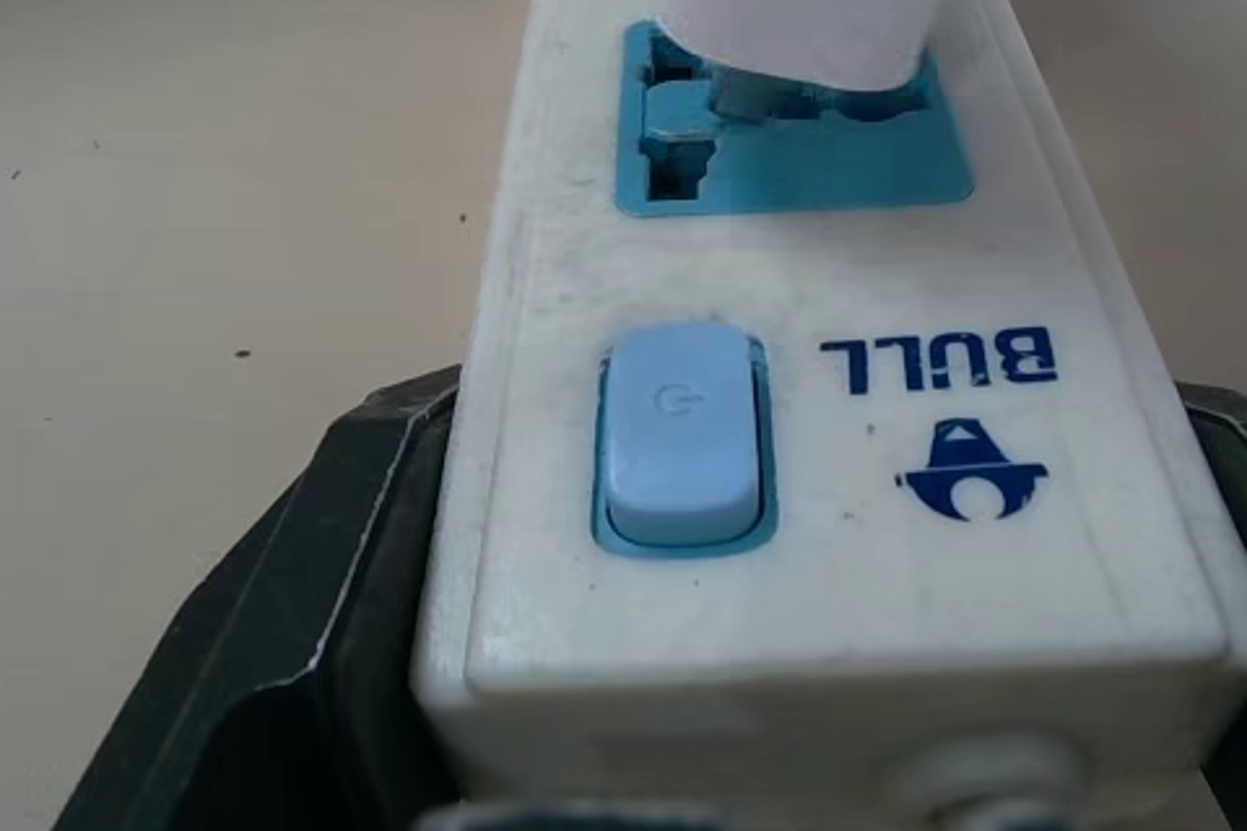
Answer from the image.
open gripper how much for the pale blue switch at [679, 434]?
1.0 cm
Estimate the distance from the camera to the pale blue switch at [679, 434].
a) 11.2 cm
b) 6.9 cm
b
